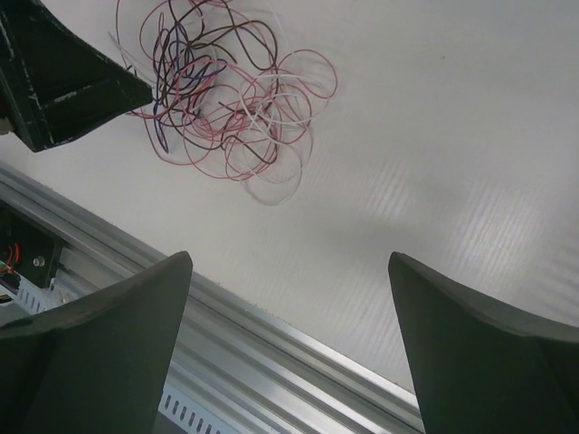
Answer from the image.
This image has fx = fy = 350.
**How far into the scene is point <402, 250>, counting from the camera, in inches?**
~11.6 inches

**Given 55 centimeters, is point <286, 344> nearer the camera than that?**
yes

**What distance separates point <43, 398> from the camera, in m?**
~0.063 meters

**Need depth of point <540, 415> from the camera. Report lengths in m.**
~0.062 meters

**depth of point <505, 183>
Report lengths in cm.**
~26.6 centimeters

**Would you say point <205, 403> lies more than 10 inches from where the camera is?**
yes

